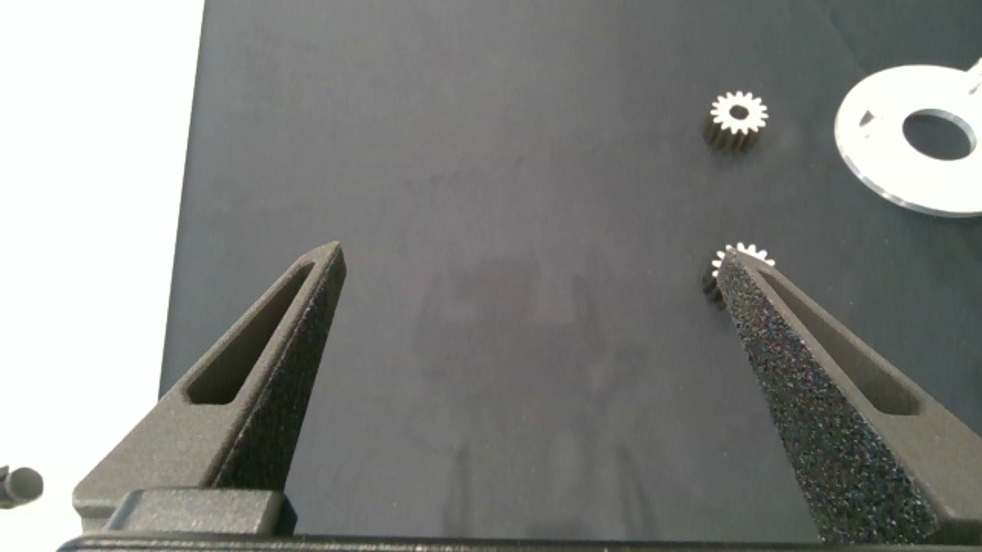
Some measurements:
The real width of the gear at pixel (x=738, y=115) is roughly 0.04 metres.
